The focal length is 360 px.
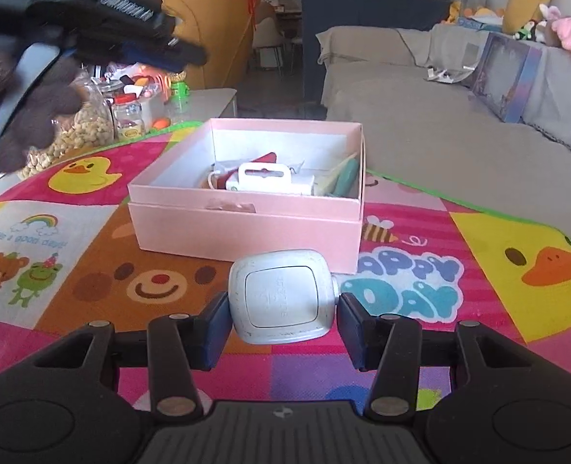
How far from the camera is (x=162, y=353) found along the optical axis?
74 mm

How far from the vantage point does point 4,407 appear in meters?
0.045

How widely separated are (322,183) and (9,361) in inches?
13.04

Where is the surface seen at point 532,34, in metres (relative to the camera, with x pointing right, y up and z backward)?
(0.888, 0.689, -0.923)

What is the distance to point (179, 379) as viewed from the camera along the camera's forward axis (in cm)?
6.6

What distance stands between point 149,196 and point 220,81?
2.072 meters

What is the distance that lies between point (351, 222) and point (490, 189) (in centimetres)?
38.9

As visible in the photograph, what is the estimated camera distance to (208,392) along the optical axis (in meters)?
0.202

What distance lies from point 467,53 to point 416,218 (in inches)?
56.84

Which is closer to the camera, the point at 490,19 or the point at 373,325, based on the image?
the point at 373,325

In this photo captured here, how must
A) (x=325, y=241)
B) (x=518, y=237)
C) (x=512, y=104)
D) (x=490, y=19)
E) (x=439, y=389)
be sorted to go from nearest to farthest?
(x=439, y=389) < (x=325, y=241) < (x=518, y=237) < (x=512, y=104) < (x=490, y=19)

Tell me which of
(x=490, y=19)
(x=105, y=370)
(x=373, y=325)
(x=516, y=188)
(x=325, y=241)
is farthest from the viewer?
(x=490, y=19)

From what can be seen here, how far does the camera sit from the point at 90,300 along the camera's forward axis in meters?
0.268

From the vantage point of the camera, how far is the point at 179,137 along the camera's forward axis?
56.8 centimetres

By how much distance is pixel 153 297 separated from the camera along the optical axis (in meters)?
0.273

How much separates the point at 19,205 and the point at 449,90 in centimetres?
135.1

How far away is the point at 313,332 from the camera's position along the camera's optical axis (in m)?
0.128

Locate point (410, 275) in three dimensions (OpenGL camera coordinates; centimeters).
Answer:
(10.6, -3.8, -29.4)

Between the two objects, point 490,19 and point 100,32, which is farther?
point 490,19

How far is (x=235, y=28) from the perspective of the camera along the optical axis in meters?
1.885

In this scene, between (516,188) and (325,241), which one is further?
(516,188)

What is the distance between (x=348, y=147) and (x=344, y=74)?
129.5 cm

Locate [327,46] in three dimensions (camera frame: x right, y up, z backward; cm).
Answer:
(24.4, 106.5, -189.0)
